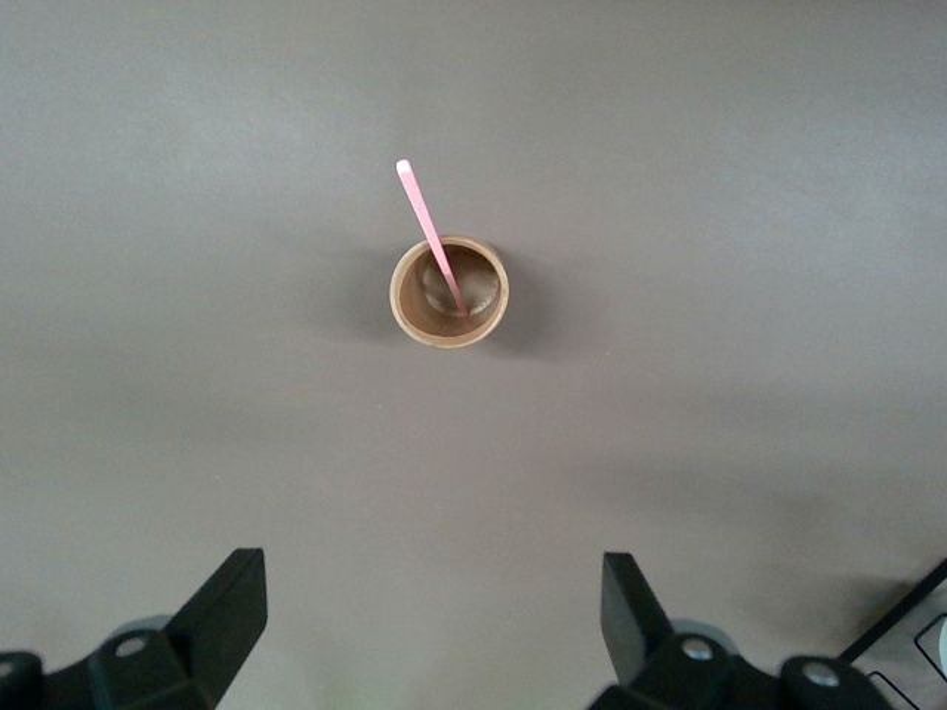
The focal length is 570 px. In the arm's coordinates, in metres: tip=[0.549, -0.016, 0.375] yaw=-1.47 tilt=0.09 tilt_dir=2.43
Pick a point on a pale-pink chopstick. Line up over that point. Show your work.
Pale-pink chopstick: at (406, 173)
Going straight down, the gripper lands at: (488, 348)
Gap right in the picture: about -0.037 m
Gap up in the picture: about 0.131 m
Picture right, in the arm's axes = (cos(yaw), sin(yaw)) = (cos(-1.47), sin(-1.47)) = (0.101, -0.995)
Picture up, in the arm's axes = (-sin(yaw), cos(yaw)) = (0.995, 0.101)
Move = gap right * picture right + gap up * picture up = -0.037 * (0.101, -0.995) + 0.131 * (0.995, 0.101) = (0.127, 0.050) m
New position = tip + move = (0.549, -0.016) + (0.127, 0.050) = (0.676, 0.034) m
Length of the move = sqrt(0.127^2 + 0.050^2) = 0.136 m
Lined up before the move (within 0.02 m)? 0.136 >= 0.02, so no
